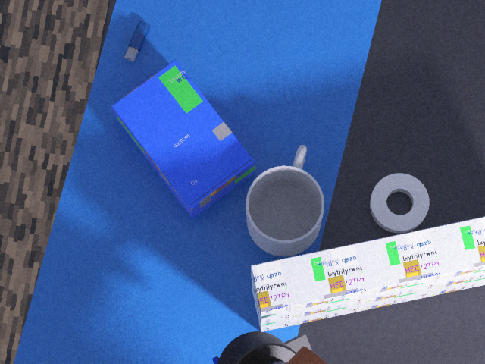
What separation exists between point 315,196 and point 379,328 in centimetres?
17.5

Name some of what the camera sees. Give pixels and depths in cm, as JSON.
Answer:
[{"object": "box", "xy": [184, 139], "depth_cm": 192.4}]

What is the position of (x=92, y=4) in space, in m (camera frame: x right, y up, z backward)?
(-0.262, 0.308, -2.872)

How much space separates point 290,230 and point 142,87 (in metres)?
0.244

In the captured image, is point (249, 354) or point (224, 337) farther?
point (224, 337)

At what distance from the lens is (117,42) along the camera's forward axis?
2.013 meters

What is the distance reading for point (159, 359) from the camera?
1938 millimetres

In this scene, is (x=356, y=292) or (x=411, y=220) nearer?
(x=356, y=292)

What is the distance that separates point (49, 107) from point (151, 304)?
3.131 ft

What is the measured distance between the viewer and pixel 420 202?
1952mm

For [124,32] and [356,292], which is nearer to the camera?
[356,292]

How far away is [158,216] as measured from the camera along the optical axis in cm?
197.1

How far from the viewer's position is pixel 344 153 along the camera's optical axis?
198.4 cm

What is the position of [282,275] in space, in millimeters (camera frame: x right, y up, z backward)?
(42, -100, -1760)

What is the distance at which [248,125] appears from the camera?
1.992 m

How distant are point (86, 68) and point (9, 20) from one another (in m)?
0.162

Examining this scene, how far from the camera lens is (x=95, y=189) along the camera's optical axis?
1978mm

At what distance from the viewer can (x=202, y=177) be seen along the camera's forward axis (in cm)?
191.5
